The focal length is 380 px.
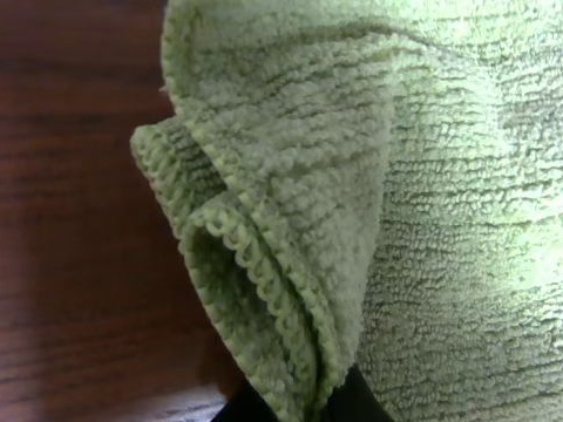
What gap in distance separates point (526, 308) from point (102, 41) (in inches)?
5.28

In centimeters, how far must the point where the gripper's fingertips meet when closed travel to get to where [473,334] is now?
4.8

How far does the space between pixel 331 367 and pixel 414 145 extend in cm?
5.8

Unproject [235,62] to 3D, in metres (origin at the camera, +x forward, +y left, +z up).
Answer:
(0.087, 0.010, 0.034)

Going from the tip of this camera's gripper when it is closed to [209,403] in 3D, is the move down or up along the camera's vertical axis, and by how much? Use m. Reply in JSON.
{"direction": "down", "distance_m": 0.020}

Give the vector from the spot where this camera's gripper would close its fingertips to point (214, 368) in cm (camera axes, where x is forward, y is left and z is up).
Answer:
(1.2, 2.3, -1.0)

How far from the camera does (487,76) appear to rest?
96mm

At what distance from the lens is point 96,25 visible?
0.099m

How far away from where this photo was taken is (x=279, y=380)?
0.221 feet

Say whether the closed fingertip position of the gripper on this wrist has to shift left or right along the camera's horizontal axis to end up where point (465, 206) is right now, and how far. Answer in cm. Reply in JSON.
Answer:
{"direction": "right", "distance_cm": 4.4}

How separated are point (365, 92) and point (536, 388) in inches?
3.82

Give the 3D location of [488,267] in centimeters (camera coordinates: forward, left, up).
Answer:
(9.9, -5.6, -1.5)

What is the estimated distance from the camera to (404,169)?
0.096 meters

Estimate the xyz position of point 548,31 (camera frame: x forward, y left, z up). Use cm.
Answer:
(9.7, -7.1, 4.8)

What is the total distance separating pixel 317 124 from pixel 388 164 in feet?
0.072

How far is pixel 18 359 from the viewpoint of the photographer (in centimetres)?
9.7

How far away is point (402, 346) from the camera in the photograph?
0.322 feet

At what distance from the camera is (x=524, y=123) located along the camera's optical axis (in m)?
0.098

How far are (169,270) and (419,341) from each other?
0.069 meters

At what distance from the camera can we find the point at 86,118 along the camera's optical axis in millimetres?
99

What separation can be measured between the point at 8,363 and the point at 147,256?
0.042 meters

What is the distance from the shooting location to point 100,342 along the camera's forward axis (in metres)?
0.101
